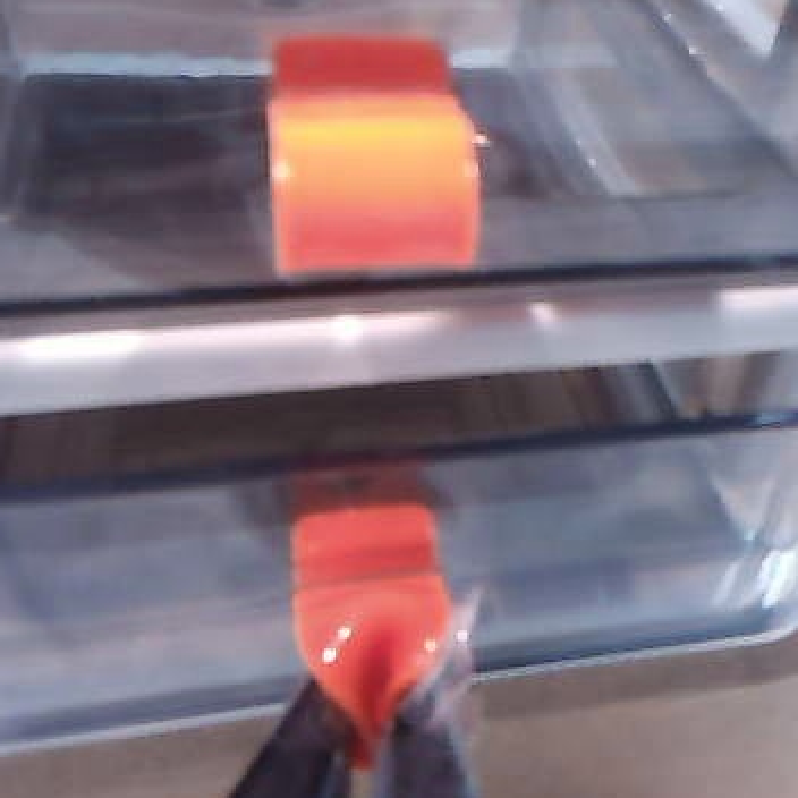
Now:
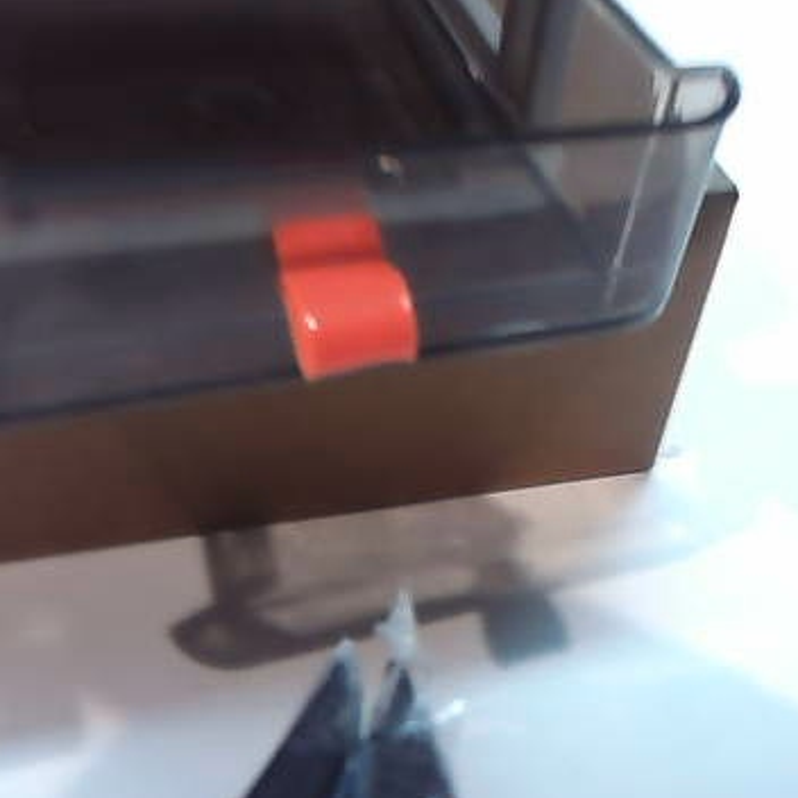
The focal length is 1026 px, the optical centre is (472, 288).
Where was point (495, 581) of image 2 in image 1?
out of view
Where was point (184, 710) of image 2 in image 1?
out of view
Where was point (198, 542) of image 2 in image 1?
out of view
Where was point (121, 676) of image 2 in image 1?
out of view
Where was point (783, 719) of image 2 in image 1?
out of view
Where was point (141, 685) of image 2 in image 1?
out of view
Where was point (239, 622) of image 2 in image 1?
out of view
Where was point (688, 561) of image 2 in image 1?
out of view
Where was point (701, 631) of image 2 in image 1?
out of view
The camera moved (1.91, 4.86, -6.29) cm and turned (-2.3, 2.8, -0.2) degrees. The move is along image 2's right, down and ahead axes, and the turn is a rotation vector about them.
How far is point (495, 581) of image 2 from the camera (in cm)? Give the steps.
Same point in image 1: out of view, so can't triangulate
Estimated depth ~ 25.6 cm
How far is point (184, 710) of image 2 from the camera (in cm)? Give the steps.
Same point in image 1: out of view, so can't triangulate
Estimated depth ~ 22.2 cm
